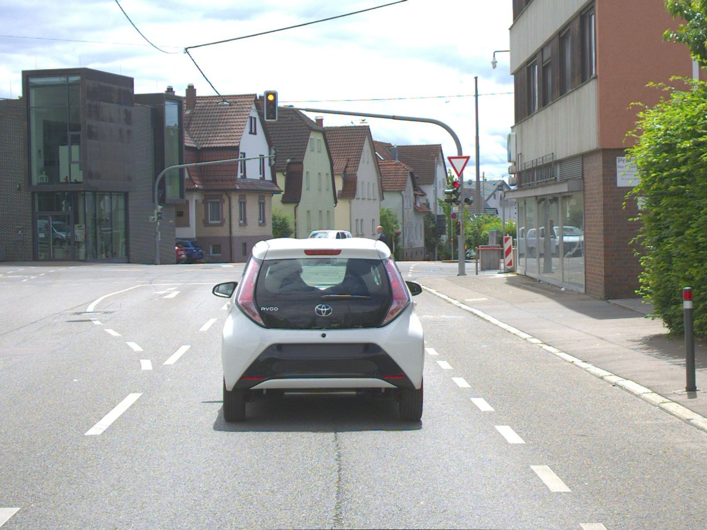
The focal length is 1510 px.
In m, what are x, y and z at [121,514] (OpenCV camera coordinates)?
(-1.25, 1.34, 8.21)

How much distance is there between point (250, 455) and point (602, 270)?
2236 cm

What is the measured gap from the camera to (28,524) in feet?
26.2

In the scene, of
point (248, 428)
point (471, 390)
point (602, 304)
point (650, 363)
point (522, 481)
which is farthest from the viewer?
point (602, 304)

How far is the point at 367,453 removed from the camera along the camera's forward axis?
10.4m

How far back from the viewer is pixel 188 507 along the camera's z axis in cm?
849

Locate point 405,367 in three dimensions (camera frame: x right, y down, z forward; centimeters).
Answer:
(39, 76, 1128)

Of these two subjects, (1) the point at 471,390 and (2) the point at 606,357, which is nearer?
(1) the point at 471,390

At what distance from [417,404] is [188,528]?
165 inches

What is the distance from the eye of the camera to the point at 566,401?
1369 centimetres

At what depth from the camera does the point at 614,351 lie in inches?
734

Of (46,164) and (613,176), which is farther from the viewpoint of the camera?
(46,164)

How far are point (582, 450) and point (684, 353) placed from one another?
7.47 metres

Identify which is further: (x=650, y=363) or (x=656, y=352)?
(x=656, y=352)

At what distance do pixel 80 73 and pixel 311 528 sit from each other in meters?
71.4

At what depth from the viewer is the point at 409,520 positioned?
8037mm

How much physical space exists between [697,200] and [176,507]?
36.6 ft

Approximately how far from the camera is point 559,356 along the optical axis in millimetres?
18684

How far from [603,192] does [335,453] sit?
22306 millimetres

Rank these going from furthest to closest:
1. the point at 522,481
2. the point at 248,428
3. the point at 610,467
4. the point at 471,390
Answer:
the point at 471,390, the point at 248,428, the point at 610,467, the point at 522,481

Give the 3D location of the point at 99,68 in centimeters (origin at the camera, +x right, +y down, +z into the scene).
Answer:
(-1284, -988, 7672)

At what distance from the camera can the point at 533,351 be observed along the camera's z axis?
19.3m

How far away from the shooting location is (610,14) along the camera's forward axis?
2989cm
